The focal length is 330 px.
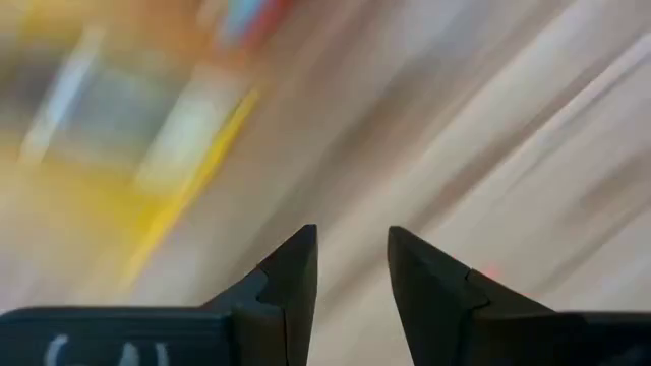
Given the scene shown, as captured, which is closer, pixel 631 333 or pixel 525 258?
pixel 631 333

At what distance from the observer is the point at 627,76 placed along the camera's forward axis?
20.6cm

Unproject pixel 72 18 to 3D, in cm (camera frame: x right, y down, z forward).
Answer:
(-15.2, -9.9, 19.4)

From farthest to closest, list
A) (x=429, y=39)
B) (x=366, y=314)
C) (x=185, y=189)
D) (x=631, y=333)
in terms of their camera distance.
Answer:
(x=366, y=314)
(x=185, y=189)
(x=429, y=39)
(x=631, y=333)

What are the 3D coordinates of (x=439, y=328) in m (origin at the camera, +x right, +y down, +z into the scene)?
(0.024, 0.030, 0.070)

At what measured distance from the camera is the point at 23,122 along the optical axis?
20.8 cm

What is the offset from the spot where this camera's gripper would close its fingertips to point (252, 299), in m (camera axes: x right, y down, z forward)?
(-0.024, 0.002, -0.050)

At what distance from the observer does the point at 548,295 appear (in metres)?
0.244

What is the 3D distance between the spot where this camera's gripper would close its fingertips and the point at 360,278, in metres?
0.138

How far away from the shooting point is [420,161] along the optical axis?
218 mm

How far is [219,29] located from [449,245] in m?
0.207

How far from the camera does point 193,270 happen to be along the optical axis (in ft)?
0.773

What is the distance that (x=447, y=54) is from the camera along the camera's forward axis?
202mm

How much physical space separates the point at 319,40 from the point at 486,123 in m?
0.119

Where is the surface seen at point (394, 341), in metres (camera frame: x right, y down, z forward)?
(0.051, 0.120, 0.252)

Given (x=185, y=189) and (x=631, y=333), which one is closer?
(x=631, y=333)

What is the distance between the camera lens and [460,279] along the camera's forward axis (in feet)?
0.229

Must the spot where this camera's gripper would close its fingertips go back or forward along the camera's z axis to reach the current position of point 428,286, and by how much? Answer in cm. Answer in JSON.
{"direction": "back", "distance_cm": 3.5}

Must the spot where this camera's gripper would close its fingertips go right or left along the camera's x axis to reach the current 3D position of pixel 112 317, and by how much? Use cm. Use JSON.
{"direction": "left", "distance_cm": 3.3}

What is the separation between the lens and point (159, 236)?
22.9cm

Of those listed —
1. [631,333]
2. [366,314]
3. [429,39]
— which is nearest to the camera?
[631,333]

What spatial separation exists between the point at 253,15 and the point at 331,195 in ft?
0.396

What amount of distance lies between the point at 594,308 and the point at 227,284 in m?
0.276

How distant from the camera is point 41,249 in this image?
23.0 centimetres

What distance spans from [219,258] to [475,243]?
0.182m

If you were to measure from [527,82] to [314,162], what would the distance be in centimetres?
14.4
